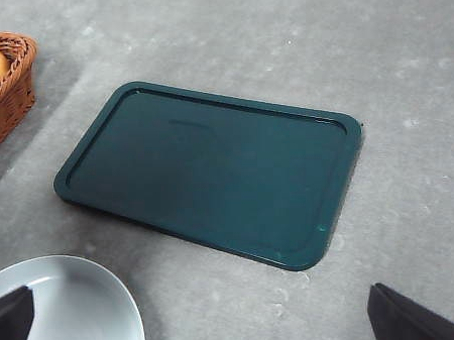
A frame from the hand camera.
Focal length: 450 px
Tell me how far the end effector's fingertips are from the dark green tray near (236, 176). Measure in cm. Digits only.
29.5
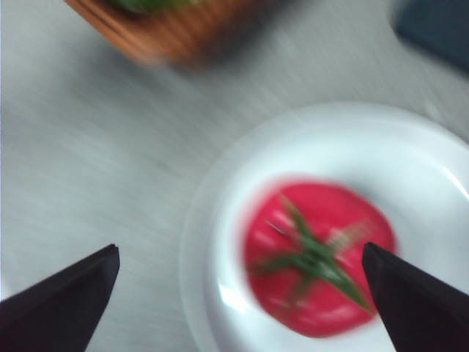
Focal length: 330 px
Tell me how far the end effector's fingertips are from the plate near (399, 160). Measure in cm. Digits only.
13.3
